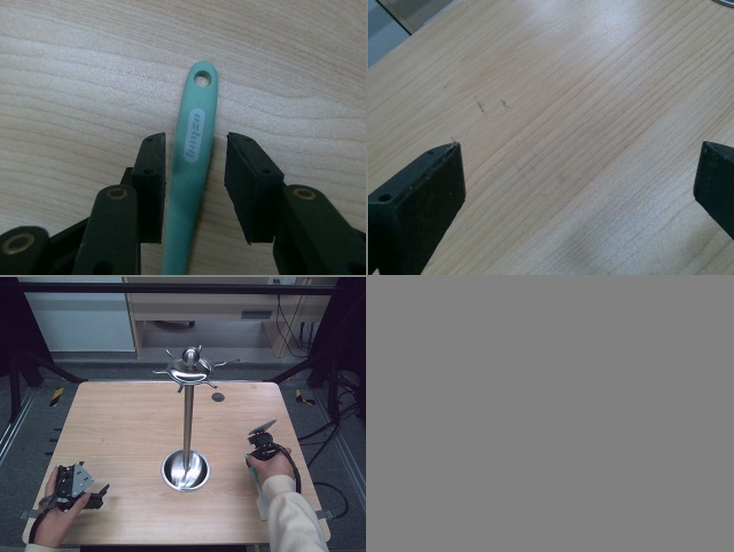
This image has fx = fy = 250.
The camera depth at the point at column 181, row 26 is 12.1 cm.
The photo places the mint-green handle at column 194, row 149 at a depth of 11.6 cm.
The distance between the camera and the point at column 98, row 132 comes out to 12.2 cm.
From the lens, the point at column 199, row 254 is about 12.3 cm away.
